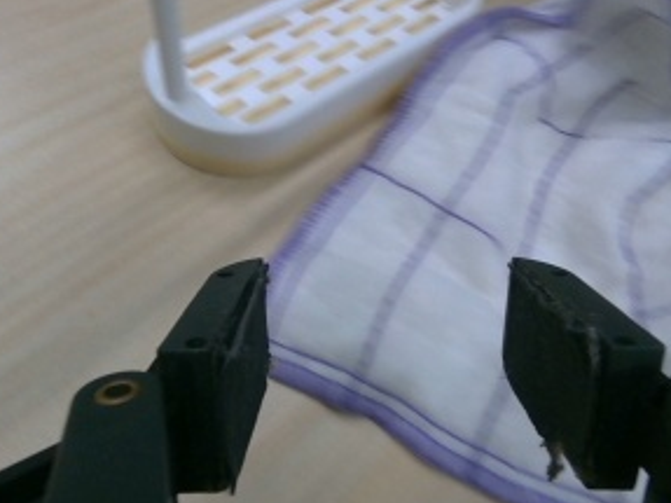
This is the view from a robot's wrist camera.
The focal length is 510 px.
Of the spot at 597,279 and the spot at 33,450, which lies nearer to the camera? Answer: the spot at 33,450
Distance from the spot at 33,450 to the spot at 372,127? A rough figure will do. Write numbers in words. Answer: seventeen centimetres
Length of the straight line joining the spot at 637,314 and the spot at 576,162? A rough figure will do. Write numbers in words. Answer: seven centimetres
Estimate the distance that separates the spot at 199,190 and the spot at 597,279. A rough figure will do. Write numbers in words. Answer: sixteen centimetres
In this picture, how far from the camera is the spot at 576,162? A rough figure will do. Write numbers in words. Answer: twenty-three centimetres
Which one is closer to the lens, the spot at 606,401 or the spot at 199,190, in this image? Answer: the spot at 606,401
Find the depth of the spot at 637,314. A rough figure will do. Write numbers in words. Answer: nineteen centimetres
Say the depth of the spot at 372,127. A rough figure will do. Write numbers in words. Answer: twenty-two centimetres
